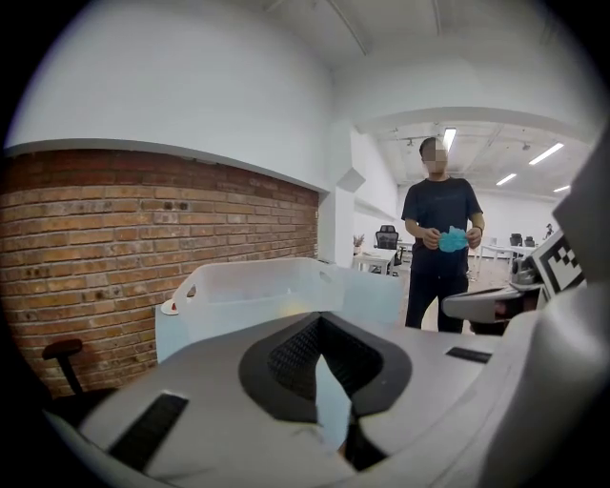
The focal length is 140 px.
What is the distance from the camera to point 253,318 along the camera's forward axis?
20.3cm

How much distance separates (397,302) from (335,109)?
5.549 ft

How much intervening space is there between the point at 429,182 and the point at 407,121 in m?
0.68

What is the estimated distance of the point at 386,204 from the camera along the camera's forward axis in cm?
312.5

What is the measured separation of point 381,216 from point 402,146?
1705 mm

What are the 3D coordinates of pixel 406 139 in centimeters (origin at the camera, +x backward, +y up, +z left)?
(-211.9, 197.2, -179.8)

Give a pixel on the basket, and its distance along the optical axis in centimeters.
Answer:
(258, 291), 43.7 centimeters

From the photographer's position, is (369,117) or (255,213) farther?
(369,117)

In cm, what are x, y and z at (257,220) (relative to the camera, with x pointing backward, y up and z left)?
(-84.3, 13.2, 33.6)

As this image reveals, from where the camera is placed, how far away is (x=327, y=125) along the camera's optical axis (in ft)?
3.67

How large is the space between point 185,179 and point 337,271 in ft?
3.56

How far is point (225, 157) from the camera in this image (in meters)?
0.54

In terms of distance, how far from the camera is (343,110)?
1065mm

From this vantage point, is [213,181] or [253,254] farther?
[253,254]

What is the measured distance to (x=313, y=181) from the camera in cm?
102.9

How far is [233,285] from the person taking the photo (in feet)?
1.30

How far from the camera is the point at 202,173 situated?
561 mm

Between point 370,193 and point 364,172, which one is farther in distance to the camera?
point 370,193
